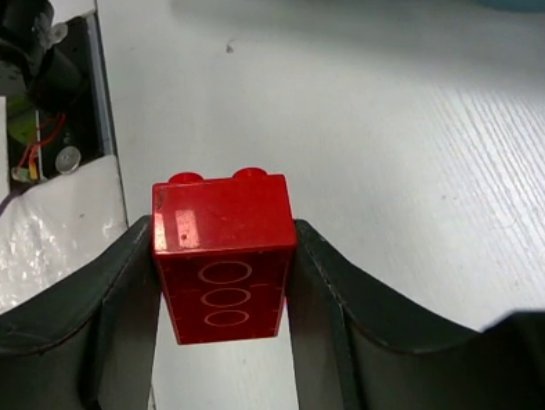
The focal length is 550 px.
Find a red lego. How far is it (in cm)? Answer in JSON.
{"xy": [223, 241], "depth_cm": 11.9}
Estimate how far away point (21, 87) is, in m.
0.513
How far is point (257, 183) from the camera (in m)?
0.128
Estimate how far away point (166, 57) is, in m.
0.569
